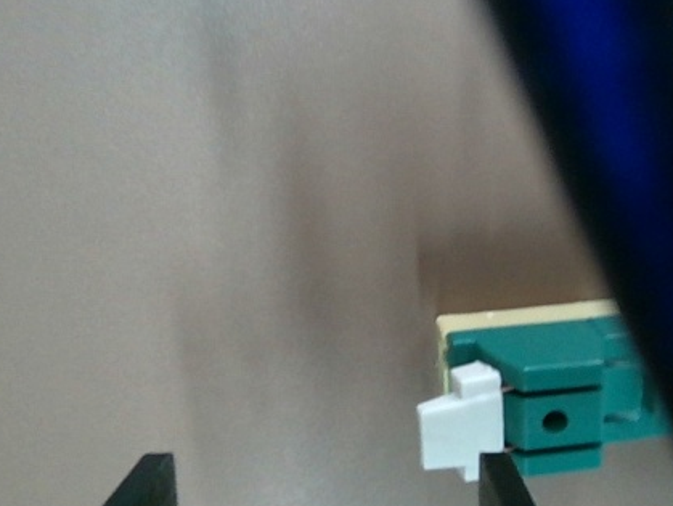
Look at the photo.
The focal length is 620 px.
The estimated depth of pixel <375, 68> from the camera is 8.4 inches.
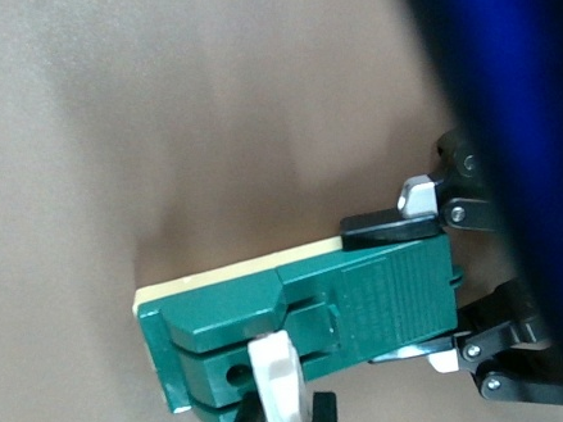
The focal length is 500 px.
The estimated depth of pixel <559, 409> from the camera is 9.8 inches.
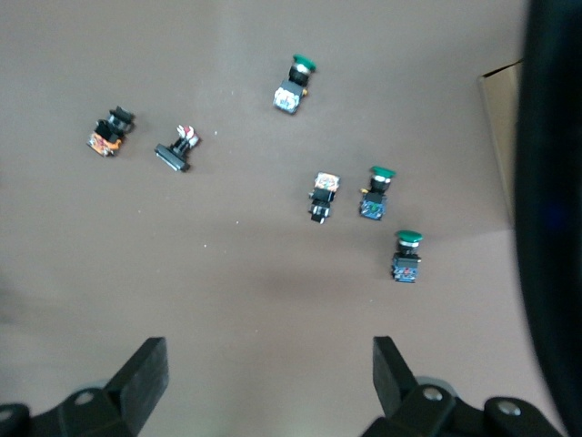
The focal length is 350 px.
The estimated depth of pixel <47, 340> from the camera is 24.6 inches.
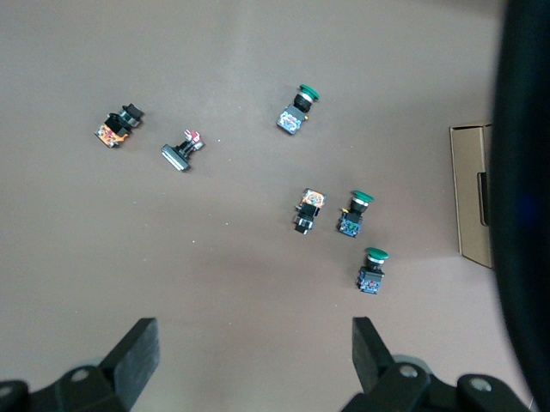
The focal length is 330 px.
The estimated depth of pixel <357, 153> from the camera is 23.4 inches.
